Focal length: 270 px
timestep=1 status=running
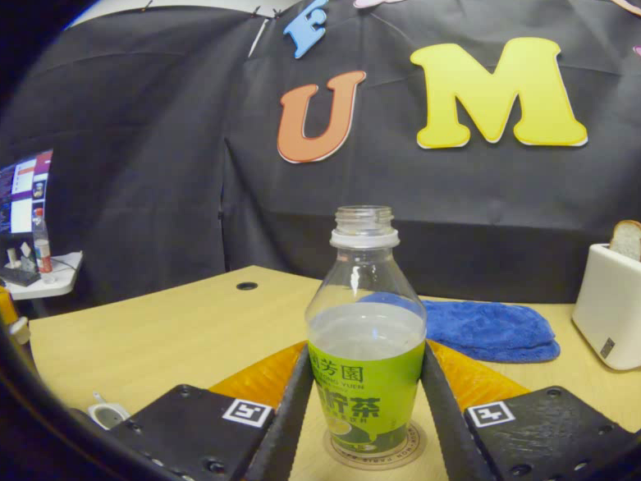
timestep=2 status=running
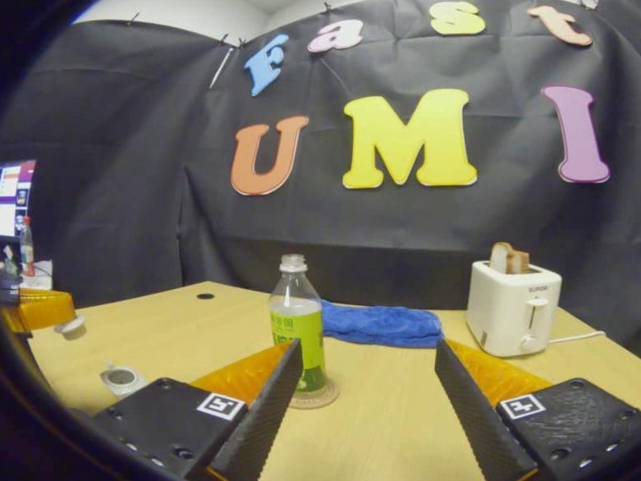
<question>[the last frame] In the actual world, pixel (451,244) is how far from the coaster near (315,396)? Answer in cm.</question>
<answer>51.1</answer>
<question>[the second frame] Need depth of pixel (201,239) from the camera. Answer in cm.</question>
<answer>92.9</answer>
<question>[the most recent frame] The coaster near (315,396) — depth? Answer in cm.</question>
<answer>27.7</answer>
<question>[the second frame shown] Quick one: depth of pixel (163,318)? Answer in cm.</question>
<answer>54.4</answer>
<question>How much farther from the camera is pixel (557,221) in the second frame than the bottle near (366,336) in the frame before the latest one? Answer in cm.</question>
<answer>36.7</answer>
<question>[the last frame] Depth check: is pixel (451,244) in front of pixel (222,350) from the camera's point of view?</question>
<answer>Nope</answer>
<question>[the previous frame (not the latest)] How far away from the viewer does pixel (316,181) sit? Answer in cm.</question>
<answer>70.2</answer>
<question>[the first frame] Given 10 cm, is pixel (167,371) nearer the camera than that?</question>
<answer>Nope</answer>
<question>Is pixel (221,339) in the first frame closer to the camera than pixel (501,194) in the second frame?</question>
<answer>Yep</answer>
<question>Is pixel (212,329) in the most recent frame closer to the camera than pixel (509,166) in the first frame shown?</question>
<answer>Nope</answer>
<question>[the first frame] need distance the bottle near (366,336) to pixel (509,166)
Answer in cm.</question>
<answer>51.9</answer>
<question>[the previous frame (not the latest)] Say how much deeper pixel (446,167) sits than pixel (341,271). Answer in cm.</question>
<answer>39.0</answer>
